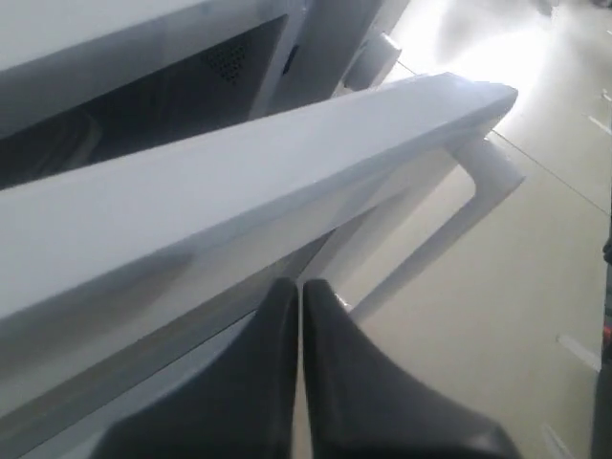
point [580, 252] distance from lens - 63.3 centimeters
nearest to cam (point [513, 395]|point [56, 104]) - point [56, 104]
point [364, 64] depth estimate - 26.6 centimeters
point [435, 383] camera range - 42.4 centimeters
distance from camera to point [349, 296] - 44.8 centimeters
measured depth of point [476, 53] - 91.8 centimeters
